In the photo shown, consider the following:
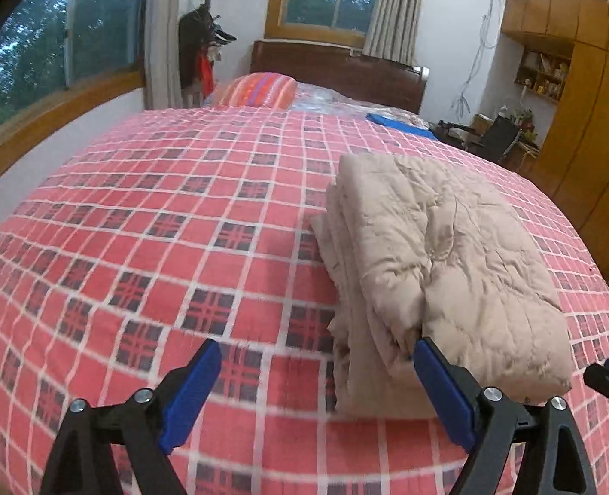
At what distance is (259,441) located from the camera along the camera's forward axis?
141 mm

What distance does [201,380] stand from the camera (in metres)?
0.085

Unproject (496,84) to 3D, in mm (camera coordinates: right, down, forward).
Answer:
(2066, -1866, 1898)

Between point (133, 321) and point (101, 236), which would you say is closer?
point (133, 321)

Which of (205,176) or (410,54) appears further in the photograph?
(410,54)

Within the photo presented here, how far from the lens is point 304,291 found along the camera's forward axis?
0.782ft

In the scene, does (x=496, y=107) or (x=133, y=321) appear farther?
(x=496, y=107)

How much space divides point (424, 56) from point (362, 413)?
9.796ft

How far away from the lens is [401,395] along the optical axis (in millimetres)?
143

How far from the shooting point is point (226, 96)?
1.253 meters

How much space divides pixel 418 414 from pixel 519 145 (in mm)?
2480

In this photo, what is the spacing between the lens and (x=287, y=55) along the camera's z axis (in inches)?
82.66

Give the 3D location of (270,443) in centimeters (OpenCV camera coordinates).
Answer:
(-2.5, 13.2, 14.1)

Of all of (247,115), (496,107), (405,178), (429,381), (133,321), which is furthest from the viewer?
(496,107)

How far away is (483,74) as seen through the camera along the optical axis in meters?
1.888

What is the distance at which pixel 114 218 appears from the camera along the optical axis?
293 millimetres

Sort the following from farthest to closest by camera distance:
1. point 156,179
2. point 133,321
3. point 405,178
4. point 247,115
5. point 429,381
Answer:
point 247,115 → point 156,179 → point 405,178 → point 133,321 → point 429,381

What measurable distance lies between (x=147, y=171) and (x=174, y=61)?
5.702ft

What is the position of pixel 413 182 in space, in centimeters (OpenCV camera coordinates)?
(11.1, -6.8, 24.9)

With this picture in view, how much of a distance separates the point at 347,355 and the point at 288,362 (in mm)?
45

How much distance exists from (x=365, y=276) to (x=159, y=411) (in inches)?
5.48

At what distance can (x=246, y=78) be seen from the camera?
136.3cm

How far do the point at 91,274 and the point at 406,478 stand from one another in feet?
1.160
